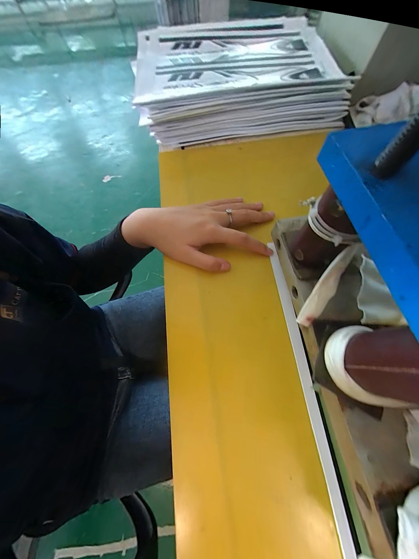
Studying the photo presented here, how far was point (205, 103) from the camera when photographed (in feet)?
0.908

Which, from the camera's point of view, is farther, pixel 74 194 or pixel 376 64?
pixel 74 194

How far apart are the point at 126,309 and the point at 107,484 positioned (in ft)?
1.057

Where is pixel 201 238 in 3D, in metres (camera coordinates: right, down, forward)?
(-0.010, -0.049, 0.220)

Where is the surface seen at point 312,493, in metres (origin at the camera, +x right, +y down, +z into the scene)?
(0.086, 0.179, 0.154)

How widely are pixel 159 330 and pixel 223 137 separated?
0.419m

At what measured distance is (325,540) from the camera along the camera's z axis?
143mm

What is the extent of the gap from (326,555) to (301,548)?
18mm

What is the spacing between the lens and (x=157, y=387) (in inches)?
15.56

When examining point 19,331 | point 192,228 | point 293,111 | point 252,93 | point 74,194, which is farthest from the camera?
point 74,194

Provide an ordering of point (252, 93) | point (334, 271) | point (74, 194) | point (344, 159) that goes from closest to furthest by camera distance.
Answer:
point (344, 159), point (334, 271), point (252, 93), point (74, 194)

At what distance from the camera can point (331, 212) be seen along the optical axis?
124 mm

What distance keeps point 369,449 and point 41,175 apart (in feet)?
7.874

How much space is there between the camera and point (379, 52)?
0.359 meters

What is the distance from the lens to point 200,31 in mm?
404

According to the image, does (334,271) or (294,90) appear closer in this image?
(334,271)

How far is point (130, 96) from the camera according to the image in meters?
1.882

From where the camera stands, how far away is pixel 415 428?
12.7 cm

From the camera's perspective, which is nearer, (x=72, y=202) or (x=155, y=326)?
(x=155, y=326)

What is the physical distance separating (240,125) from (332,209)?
0.285 metres

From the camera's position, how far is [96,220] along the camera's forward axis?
1.452 metres

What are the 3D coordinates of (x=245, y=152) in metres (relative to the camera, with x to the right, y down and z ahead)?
(0.065, -0.229, 0.333)

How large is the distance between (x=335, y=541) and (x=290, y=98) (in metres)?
0.514
